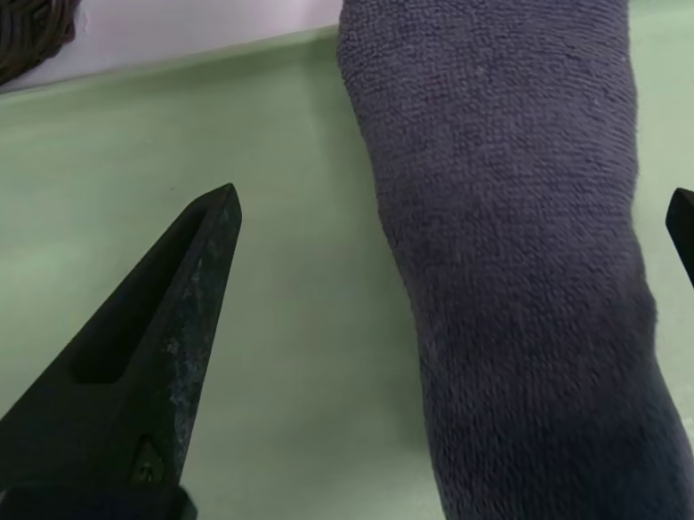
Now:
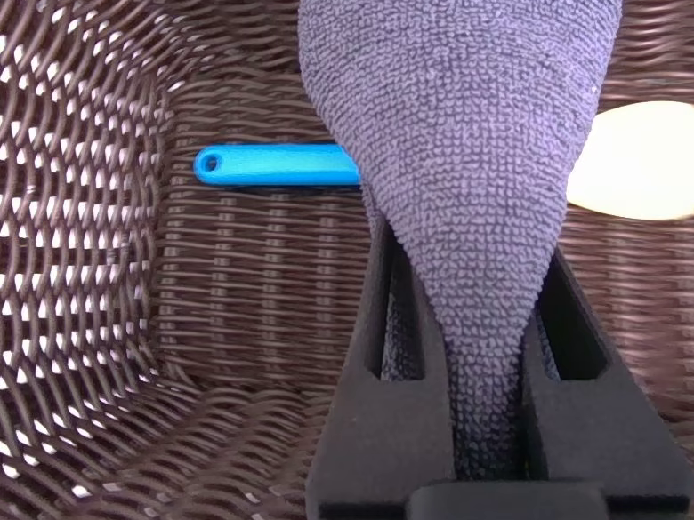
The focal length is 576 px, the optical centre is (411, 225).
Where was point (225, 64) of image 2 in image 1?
out of view
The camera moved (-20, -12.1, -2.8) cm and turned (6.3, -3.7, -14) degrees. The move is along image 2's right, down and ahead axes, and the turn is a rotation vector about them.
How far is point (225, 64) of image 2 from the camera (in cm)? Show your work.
Same point in image 1: out of view, so can't triangulate
Estimated depth ≈ 23.1 cm
